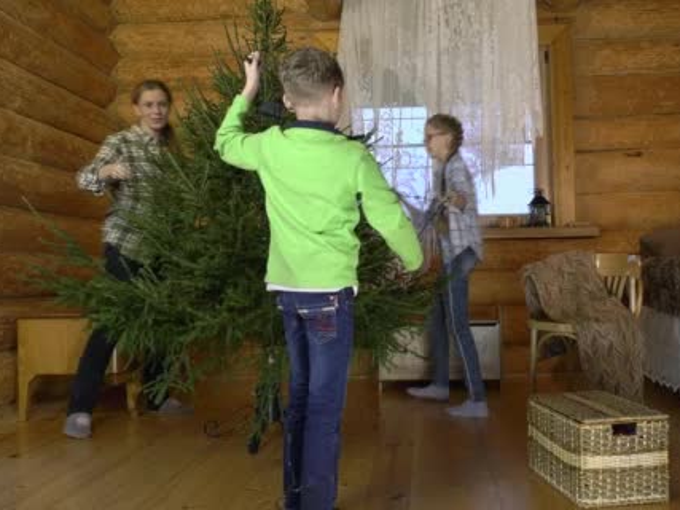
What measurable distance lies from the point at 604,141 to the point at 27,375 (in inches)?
144

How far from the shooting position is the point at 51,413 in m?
3.86

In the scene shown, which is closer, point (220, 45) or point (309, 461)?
point (309, 461)

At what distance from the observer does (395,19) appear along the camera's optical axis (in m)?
4.75

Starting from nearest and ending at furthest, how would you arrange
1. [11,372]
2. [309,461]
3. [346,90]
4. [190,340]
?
[309,461]
[190,340]
[11,372]
[346,90]

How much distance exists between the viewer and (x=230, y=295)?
256 cm

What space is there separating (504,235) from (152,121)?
7.92ft

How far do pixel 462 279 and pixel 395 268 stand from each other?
31.7 inches

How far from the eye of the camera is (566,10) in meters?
4.88

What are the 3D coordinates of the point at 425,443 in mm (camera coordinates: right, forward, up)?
(347, 3107, -760)

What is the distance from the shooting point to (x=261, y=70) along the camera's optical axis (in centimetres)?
267

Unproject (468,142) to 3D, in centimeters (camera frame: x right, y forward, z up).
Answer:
(78, 467, 68)

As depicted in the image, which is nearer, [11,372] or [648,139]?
[11,372]

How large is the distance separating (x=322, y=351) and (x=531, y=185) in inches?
133

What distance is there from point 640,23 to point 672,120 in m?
0.66

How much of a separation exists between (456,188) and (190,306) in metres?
1.47

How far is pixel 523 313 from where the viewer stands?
4.96 meters

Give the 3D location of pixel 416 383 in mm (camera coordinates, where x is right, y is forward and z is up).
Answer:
(461, 4649, -772)

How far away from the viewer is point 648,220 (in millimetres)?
4920

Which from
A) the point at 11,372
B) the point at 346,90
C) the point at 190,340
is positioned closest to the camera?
the point at 190,340

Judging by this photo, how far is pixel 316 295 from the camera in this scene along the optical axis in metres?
1.94

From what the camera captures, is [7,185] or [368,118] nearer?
[7,185]
